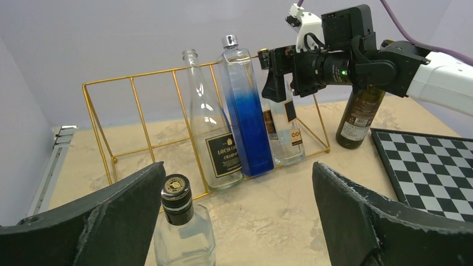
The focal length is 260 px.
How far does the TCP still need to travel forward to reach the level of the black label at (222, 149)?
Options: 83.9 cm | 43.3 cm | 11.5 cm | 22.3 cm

22.3 cm

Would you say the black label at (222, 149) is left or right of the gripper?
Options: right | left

left

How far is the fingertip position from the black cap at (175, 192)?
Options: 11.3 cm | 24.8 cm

11.3 cm

